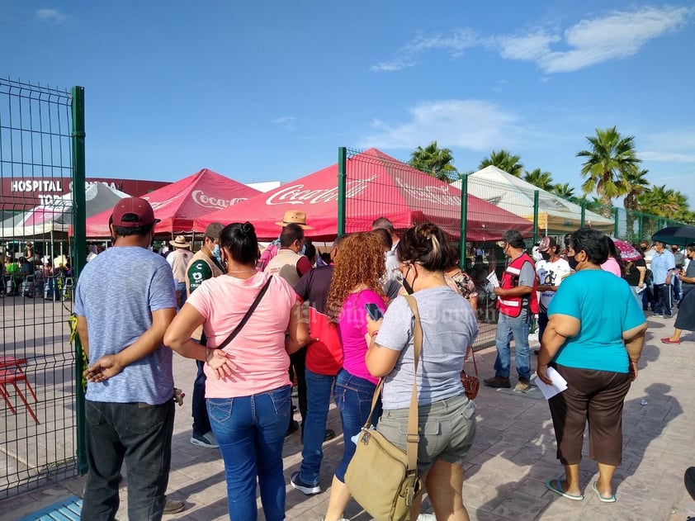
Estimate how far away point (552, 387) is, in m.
3.400
